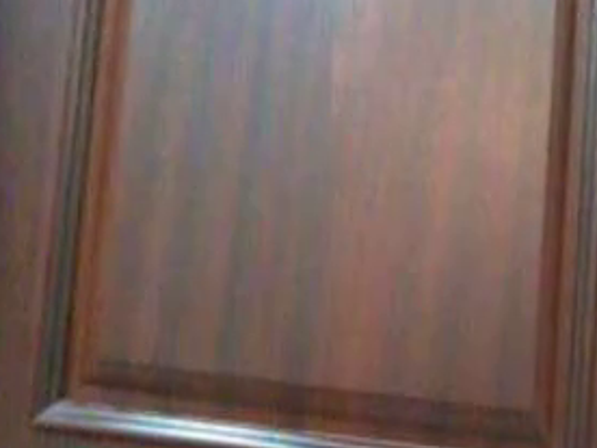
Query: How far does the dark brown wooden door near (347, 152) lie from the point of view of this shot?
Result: 600 millimetres
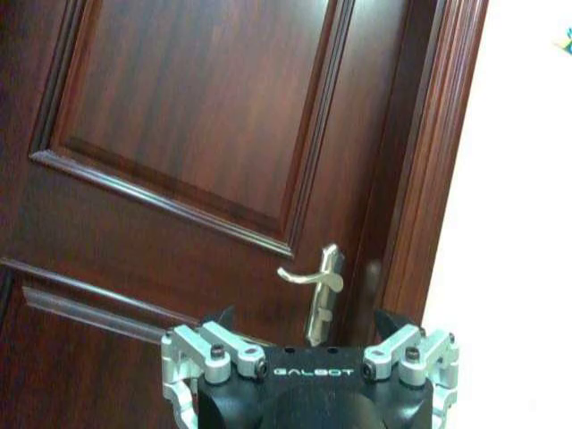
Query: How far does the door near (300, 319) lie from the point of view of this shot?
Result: 538 millimetres
